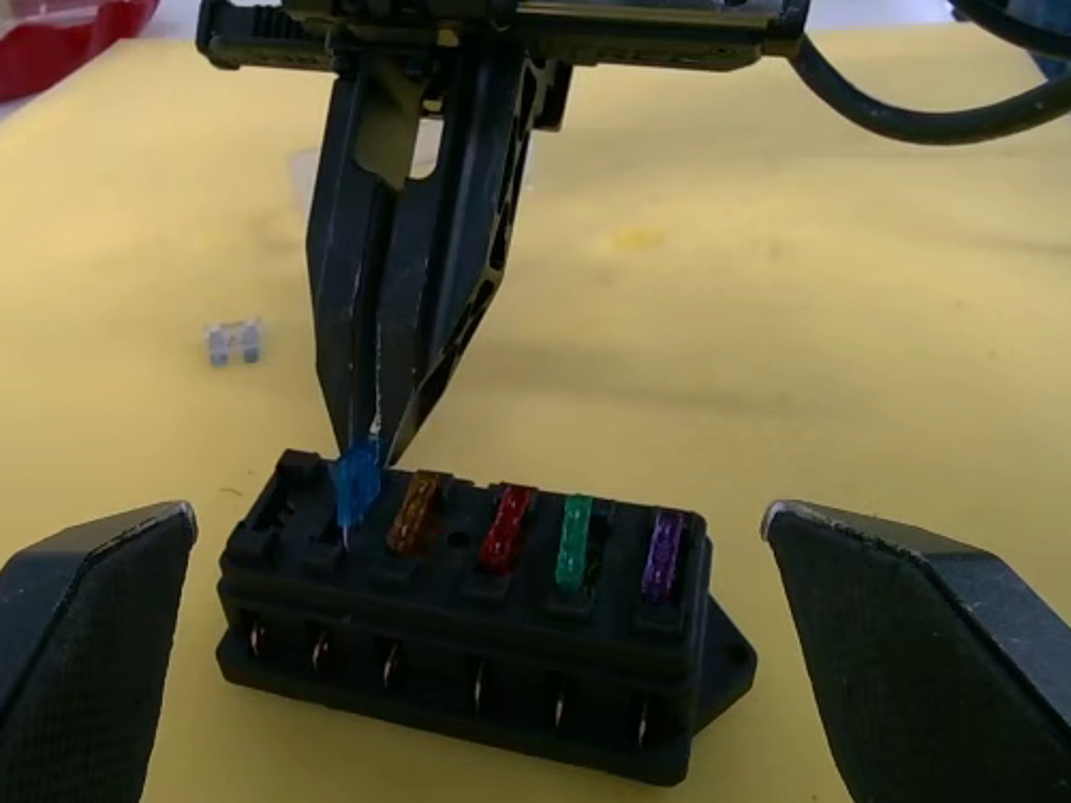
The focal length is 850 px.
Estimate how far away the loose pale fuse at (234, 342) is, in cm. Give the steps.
Physical span ≈ 1.7 cm
Edge pixels: (207, 346), (262, 340)
Span in pixels = √((262 - 207)² + (346 - 340)²) = 55 px
Depth = focal length × physical span / span in pixels = 850 × 1.7 / 55 = 26.3 cm
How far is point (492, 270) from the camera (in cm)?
16.2
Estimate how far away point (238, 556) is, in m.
0.159
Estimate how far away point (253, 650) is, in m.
0.165
